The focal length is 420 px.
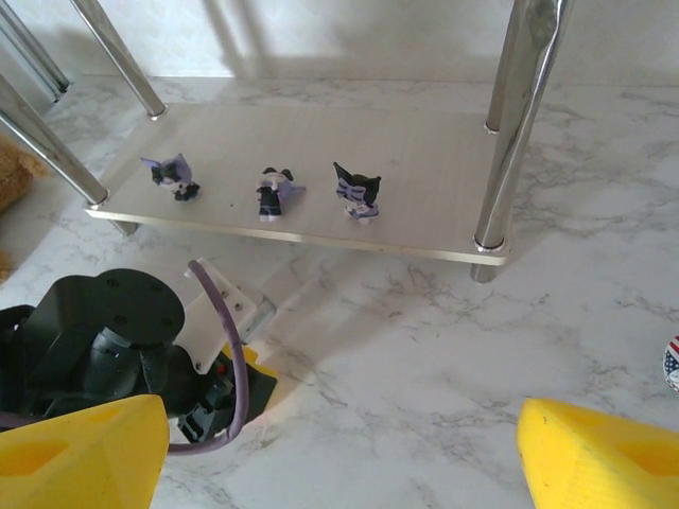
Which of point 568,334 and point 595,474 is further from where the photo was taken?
point 568,334

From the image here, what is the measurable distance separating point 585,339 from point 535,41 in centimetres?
29.4

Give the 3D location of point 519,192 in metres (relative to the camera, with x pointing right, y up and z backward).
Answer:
(0.217, 0.079, -0.502)

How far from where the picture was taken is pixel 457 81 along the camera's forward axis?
0.624 meters

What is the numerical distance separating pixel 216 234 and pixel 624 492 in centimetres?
52.3

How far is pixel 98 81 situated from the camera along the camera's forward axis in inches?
30.91

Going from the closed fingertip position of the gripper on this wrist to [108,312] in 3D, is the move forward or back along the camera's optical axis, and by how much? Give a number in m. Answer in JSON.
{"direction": "forward", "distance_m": 0.134}

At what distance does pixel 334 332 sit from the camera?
1.457ft

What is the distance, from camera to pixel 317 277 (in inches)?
19.02

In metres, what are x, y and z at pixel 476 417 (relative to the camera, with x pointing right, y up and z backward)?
(0.126, -0.145, -0.379)

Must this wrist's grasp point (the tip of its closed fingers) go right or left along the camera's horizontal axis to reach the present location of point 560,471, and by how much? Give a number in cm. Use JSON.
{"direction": "right", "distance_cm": 4.1}

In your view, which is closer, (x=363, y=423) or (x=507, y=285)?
(x=363, y=423)

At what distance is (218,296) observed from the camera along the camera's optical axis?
30.5cm

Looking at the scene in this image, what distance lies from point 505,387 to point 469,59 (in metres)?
0.452

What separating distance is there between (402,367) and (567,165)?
32.6 centimetres

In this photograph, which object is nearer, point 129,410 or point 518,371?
point 129,410

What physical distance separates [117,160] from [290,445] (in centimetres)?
42.4

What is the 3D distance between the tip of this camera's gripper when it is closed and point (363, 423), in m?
0.322

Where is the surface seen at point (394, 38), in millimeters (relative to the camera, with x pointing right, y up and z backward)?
(78, 313, -591)

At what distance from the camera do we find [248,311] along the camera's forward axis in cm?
33.1

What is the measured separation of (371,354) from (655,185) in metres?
0.384

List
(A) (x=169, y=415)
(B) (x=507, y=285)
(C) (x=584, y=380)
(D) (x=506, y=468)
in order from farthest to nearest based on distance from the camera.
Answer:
(B) (x=507, y=285)
(C) (x=584, y=380)
(D) (x=506, y=468)
(A) (x=169, y=415)

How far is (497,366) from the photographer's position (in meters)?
0.400

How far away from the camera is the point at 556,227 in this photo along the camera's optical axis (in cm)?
46.9

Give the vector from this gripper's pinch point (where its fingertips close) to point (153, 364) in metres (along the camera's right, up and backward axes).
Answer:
(-0.108, -0.025, -0.146)

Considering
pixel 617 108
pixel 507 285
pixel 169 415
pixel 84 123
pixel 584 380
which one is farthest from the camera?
pixel 84 123

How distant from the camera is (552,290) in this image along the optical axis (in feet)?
1.415
